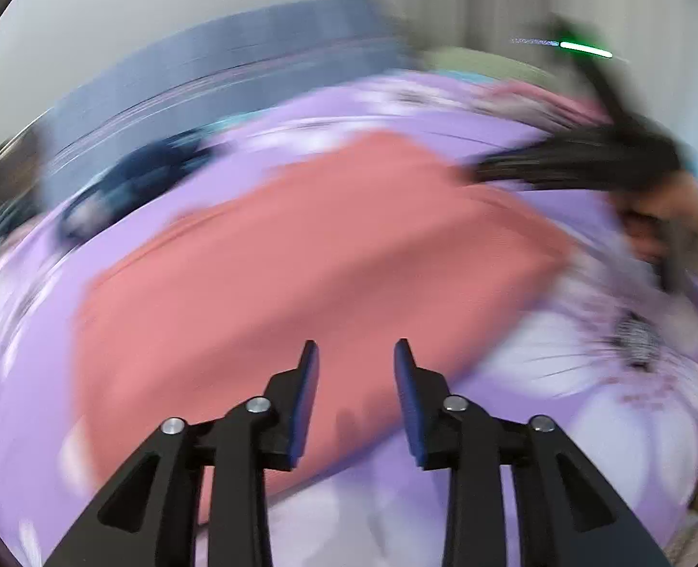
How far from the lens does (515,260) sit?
0.19 metres

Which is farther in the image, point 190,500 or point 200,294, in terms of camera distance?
point 200,294

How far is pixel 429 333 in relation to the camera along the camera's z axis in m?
0.17

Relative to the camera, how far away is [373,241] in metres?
0.23

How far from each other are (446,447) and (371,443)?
0.08 m

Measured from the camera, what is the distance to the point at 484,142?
1.017ft

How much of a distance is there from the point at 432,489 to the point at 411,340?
0.282 feet

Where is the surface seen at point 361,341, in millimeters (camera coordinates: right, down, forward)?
(7, 34, 172)

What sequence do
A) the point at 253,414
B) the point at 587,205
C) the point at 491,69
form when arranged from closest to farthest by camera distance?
the point at 253,414 → the point at 587,205 → the point at 491,69

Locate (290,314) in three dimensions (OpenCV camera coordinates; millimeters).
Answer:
(-38, 20, 191)

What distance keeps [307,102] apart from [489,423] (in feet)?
2.40

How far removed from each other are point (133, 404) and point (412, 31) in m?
1.79

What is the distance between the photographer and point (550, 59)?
681 millimetres

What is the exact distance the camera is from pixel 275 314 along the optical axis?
0.19m

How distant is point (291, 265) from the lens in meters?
0.22

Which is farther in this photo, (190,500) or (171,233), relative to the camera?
(171,233)

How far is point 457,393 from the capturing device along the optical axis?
0.485 feet

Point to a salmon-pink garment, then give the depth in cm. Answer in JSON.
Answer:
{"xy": [290, 260], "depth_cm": 22.4}
